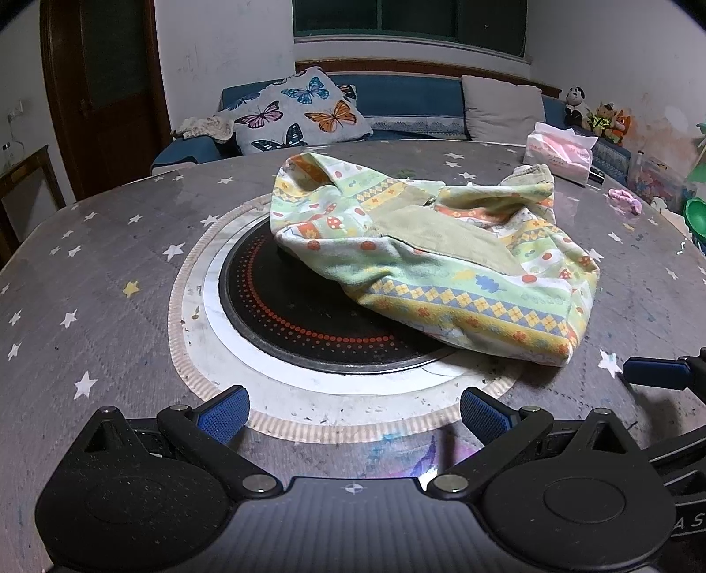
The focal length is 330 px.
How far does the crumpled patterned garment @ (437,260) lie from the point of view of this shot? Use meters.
About 0.200 metres.
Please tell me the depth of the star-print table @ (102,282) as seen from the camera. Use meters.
About 0.257 metres.
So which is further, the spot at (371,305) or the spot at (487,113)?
The spot at (487,113).
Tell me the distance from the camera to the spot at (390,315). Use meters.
About 0.208 metres.
